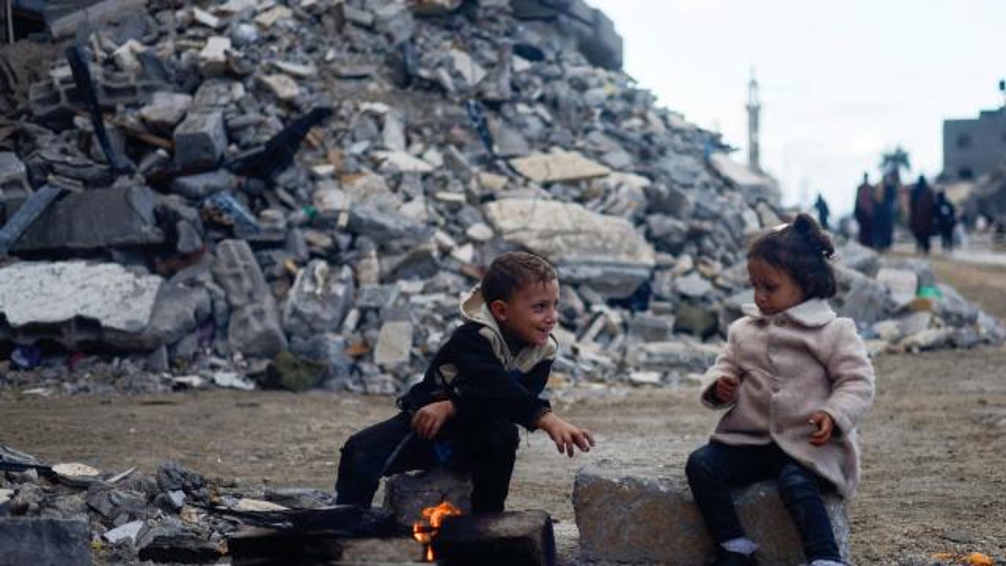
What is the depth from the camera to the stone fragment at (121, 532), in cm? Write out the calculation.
Edges: (103, 536), (144, 522)
True size across the view ≈ 17.2 cm
Size in pixels = √((144 − 103)² + (536 − 522)²) = 43 px
Focal length ≈ 1010 px
Distance from the camera = focal length × true size ÷ size in pixels = 1010 × 17.2 ÷ 43 = 404.0 cm
